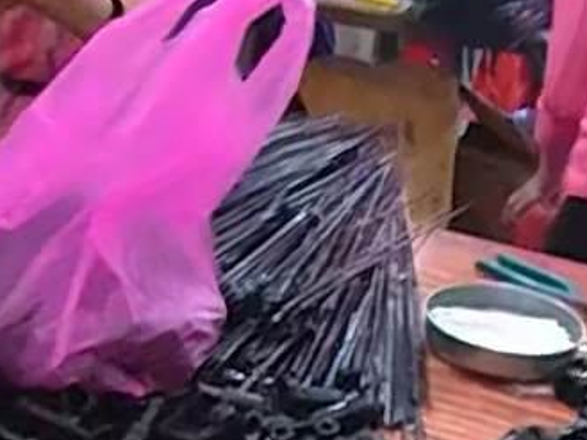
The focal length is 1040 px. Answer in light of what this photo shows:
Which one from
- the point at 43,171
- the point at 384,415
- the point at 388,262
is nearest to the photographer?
the point at 43,171

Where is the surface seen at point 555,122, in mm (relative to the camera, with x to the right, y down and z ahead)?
(429, -161, 1685)

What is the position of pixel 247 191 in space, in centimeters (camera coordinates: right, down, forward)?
(-4.3, -2.7, 97.0)

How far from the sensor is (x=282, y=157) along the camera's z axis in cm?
108.7

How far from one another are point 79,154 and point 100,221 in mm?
55

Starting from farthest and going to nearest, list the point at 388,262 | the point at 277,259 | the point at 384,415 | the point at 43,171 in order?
the point at 388,262 → the point at 277,259 → the point at 384,415 → the point at 43,171

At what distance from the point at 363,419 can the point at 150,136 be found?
237mm

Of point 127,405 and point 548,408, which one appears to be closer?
point 127,405

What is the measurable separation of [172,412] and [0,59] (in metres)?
1.03

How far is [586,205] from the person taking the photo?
148.2 centimetres

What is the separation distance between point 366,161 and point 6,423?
2.014ft

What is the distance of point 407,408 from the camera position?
29.57 inches

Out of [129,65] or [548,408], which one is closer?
[129,65]

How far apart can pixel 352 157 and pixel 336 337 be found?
417 millimetres

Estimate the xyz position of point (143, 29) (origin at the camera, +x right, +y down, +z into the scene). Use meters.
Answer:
(-0.087, -0.111, 0.606)

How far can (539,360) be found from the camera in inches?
32.18

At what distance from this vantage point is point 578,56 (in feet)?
5.17

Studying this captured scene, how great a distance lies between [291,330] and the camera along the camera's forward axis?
0.79 m

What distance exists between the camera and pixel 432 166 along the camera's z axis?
2720 mm

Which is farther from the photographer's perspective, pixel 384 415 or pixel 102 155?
pixel 384 415

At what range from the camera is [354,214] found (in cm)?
103.2

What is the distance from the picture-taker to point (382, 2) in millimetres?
2240
